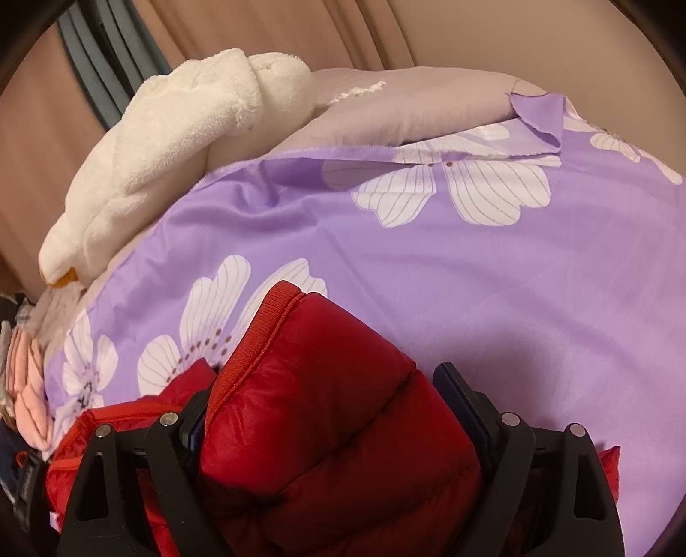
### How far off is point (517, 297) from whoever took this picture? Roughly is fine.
Approx. 0.12 m.

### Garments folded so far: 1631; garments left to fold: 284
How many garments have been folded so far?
So far, 1631 garments have been folded.

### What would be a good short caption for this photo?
A gripper at a red puffer jacket on a bed with purple floral bedding.

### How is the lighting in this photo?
The lighting is soft, warm and rather dim, like an indoor room.

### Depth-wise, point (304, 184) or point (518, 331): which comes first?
Point (518, 331).

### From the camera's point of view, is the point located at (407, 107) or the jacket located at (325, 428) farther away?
The point located at (407, 107).

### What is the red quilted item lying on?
It is lying on the purple bedding with white flowers.

